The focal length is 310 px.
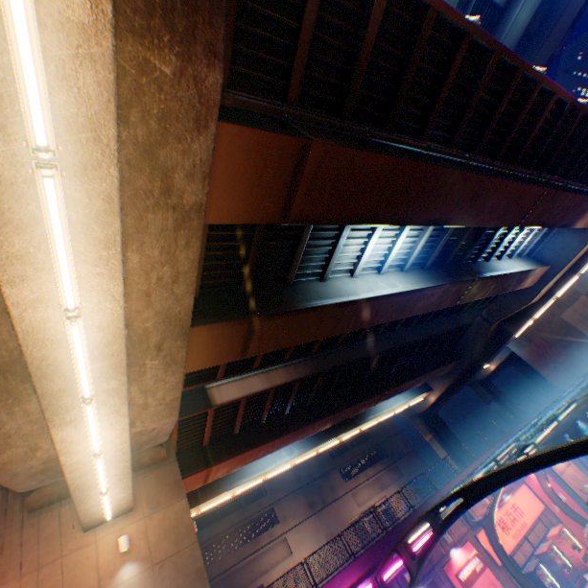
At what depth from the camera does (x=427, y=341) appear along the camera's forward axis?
26562mm

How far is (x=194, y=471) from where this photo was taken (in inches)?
634

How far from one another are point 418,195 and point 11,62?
9.70 meters

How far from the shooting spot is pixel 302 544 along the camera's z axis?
33.1 meters

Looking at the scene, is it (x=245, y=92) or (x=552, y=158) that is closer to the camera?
(x=245, y=92)

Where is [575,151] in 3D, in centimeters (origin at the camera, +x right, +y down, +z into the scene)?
(1567, -799, 1679)

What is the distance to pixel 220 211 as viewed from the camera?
6.76m

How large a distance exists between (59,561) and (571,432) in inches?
1324

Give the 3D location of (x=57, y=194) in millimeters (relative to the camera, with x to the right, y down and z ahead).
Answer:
(-2949, -1248, 3833)

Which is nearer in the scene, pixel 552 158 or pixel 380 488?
pixel 552 158

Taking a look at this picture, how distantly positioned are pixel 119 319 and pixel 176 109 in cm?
363

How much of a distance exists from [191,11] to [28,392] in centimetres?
747

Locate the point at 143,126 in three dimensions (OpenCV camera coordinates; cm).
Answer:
(-214, -239, 434)

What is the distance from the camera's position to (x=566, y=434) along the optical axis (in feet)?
88.7

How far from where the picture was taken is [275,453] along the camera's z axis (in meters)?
23.4

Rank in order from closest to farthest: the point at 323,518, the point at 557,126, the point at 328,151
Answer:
1. the point at 328,151
2. the point at 557,126
3. the point at 323,518

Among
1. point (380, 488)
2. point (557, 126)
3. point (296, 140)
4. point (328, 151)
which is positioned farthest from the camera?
point (380, 488)

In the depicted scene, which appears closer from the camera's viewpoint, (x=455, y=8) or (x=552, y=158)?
(x=552, y=158)

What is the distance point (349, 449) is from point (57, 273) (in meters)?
45.4

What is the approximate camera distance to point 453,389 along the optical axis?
33.0 meters

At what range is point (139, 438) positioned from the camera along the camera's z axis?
10321 millimetres

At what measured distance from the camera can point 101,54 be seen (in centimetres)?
321

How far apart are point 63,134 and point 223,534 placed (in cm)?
3910
